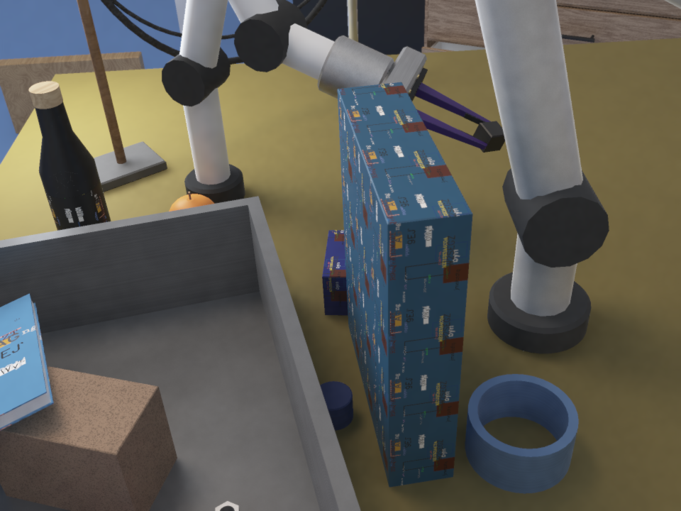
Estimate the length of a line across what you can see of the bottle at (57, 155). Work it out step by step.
Real size ~ 5.0 cm
Opposite edges: (39, 161), (86, 148)
Size in the image = sqrt((86 - 39)**2 + (161 - 148)**2) = 49 px
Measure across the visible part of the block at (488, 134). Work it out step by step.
Real size ~ 3.2 cm
Opposite edges: (486, 122), (491, 151)
Size in the image = sqrt((491 - 486)**2 + (151 - 122)**2) = 29 px
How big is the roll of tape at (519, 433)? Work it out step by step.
Real size ~ 10.2 cm
Opposite edges: (508, 490), (531, 376)
Size in the image = sqrt((531 - 508)**2 + (490 - 376)**2) = 116 px
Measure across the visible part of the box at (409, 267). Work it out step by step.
Real size ~ 34.1 cm
Opposite edges: (401, 82), (420, 482)
Size in the image = sqrt((420 - 401)**2 + (482 - 82)**2) = 400 px
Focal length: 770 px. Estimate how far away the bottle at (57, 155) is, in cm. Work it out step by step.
Distance from the camera = focal length * real size / size in the image = 770 * 5.0 / 49 = 78.6 cm
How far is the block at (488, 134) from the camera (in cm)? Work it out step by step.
Distance from the camera = focal length * real size / size in the image = 770 * 3.2 / 29 = 85.0 cm
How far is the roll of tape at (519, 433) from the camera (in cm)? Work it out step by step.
Distance from the camera = focal length * real size / size in the image = 770 * 10.2 / 116 = 67.7 cm
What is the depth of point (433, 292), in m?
0.534
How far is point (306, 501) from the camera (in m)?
0.647
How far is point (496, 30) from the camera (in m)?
0.601
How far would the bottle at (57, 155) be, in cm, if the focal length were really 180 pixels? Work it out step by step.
Distance from the camera = focal length * real size / size in the image = 180 * 5.0 / 49 = 18.4 cm
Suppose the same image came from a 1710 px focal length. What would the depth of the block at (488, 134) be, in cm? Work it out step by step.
Distance from the camera = focal length * real size / size in the image = 1710 * 3.2 / 29 = 188.7 cm
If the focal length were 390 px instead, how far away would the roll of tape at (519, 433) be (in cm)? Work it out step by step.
Distance from the camera = focal length * real size / size in the image = 390 * 10.2 / 116 = 34.3 cm
